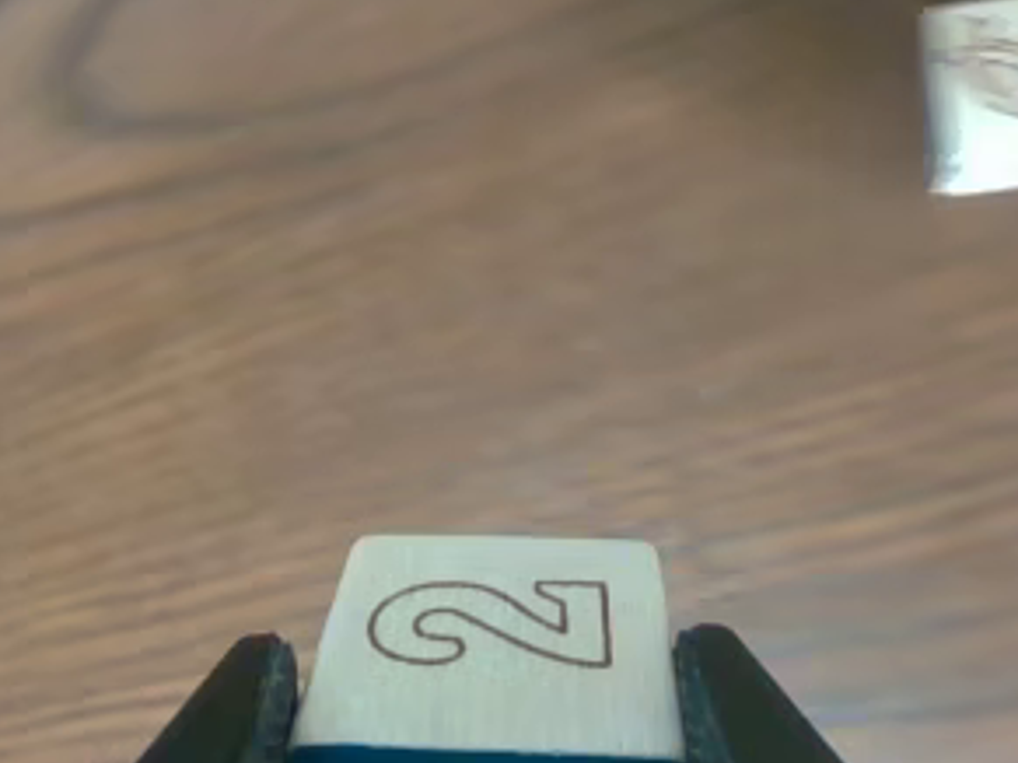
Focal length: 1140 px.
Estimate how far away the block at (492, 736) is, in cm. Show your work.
Real size ≈ 2.7 cm
Opposite edges: (292, 736), (680, 736)
Size in the image = 680 - 292 = 388 px
Depth = focal length * real size / size in the image = 1140 * 2.7 / 388 = 7.9 cm
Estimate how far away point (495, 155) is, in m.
0.261
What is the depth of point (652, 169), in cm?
24.9
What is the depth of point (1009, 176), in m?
0.213
